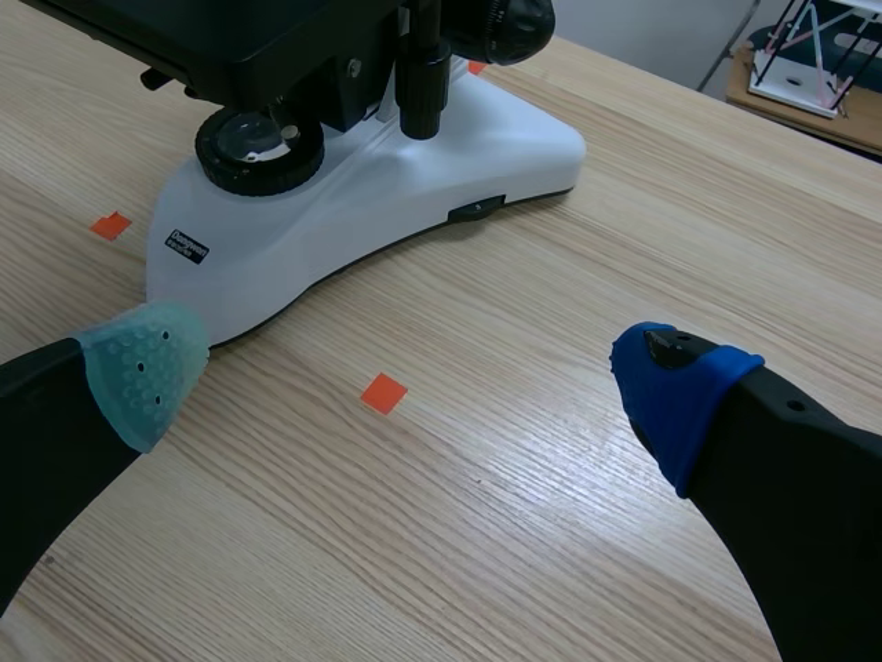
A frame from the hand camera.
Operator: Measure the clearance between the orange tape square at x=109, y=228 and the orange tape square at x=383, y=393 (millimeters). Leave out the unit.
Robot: 195
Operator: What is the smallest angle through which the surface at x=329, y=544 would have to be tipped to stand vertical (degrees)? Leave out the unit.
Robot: 90
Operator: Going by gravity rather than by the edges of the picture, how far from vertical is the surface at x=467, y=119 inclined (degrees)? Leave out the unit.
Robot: 77
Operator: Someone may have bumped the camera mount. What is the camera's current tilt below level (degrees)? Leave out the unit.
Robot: 59
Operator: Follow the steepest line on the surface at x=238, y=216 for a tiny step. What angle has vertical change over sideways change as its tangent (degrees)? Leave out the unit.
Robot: 29
